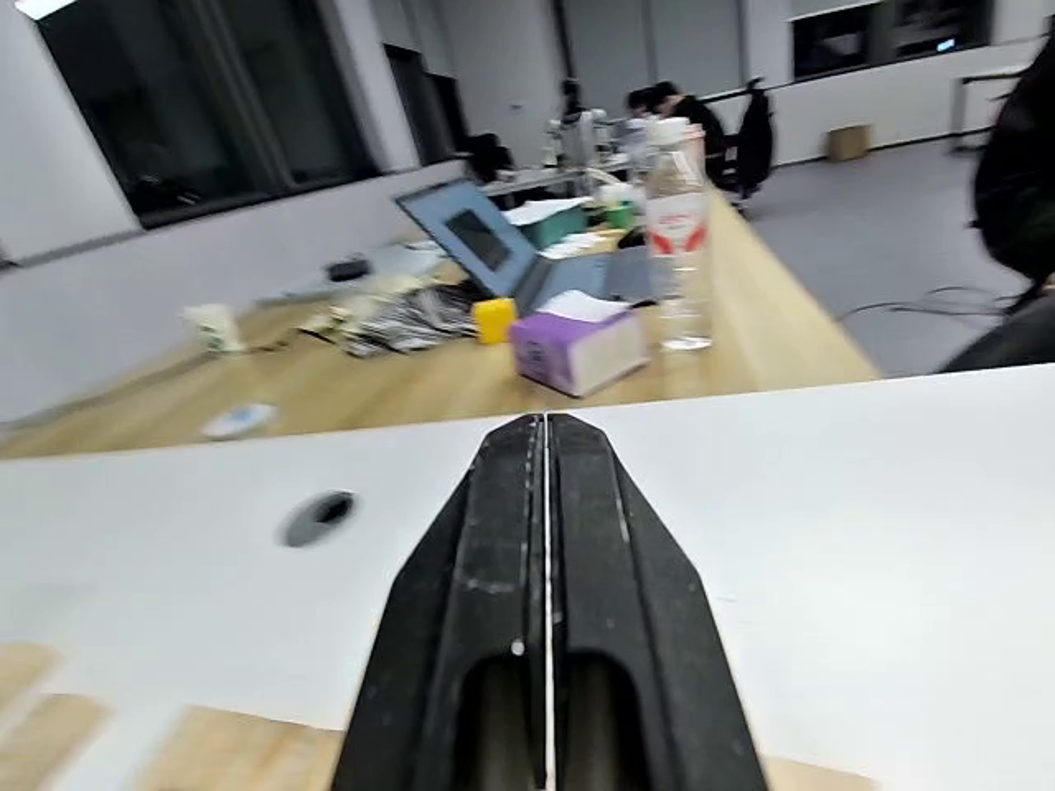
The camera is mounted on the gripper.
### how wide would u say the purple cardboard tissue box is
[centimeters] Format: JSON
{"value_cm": 13.8}

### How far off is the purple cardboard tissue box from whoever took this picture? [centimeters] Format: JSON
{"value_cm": 49.3}

